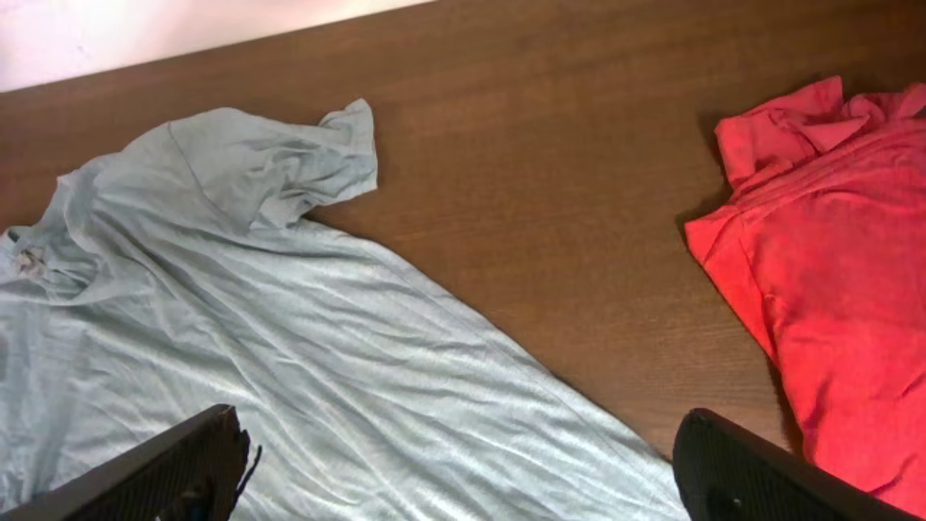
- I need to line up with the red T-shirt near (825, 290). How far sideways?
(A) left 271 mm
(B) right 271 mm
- B
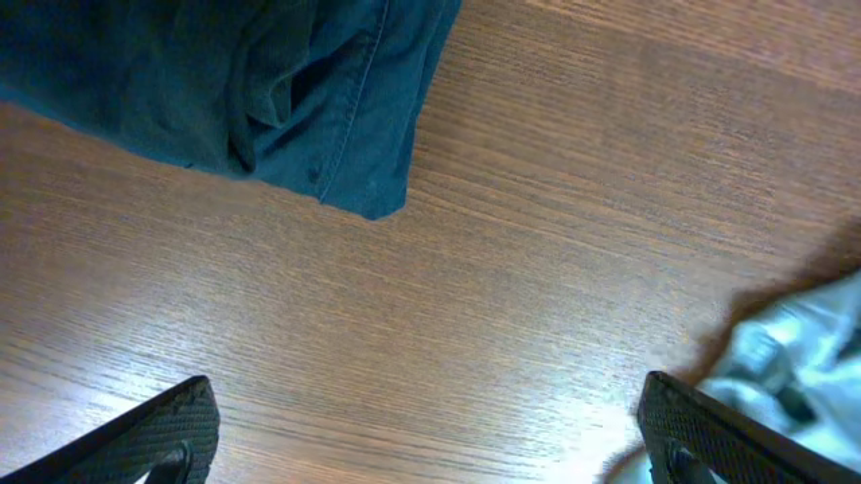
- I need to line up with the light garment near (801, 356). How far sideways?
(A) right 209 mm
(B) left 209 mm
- A
